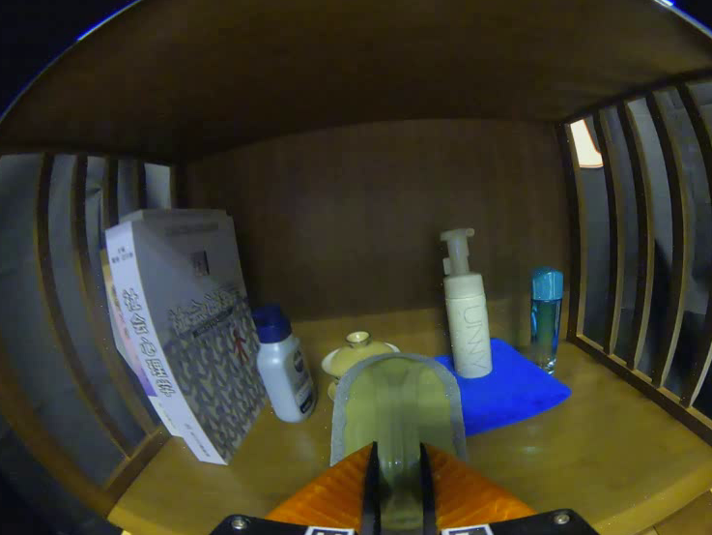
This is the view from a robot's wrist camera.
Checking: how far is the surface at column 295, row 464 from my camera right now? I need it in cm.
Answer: 21.6cm.
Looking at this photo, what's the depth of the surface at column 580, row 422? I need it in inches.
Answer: 7.7in.
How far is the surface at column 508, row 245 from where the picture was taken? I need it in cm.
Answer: 36.5cm.
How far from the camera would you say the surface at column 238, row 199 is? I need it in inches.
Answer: 15.2in.
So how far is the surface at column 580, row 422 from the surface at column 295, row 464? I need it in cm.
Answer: 26.0cm.
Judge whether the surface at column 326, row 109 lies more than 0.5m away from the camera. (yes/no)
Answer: No.
